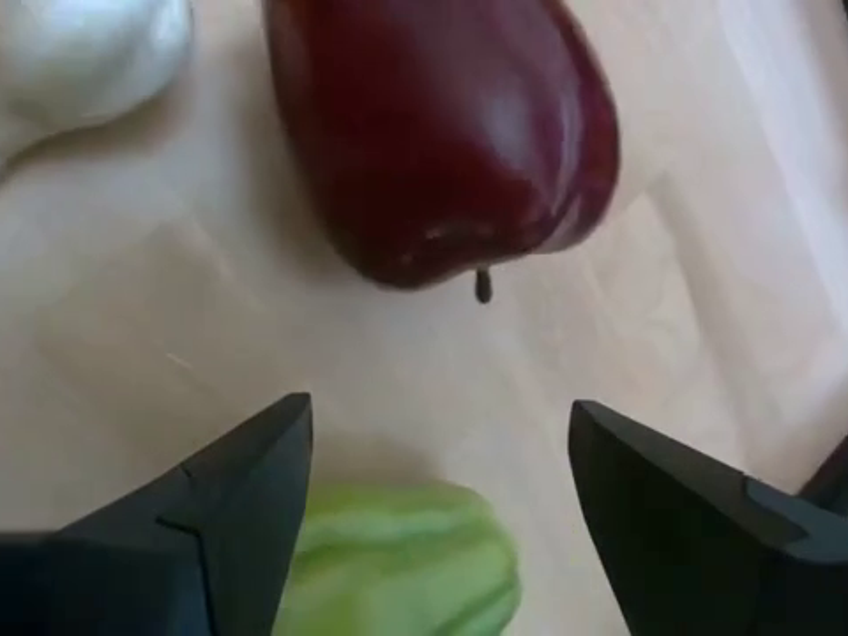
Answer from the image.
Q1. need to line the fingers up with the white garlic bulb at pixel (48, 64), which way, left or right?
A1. left

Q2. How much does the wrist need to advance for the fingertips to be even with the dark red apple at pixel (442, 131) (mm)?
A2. approximately 8 millimeters

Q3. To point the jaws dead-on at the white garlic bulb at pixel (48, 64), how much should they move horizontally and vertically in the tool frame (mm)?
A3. 69 millimeters to the left, then 63 millimeters up

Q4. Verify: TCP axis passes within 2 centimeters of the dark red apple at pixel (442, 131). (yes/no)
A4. no

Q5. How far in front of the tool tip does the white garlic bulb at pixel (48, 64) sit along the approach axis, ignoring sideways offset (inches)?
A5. approximately 0.4 inches

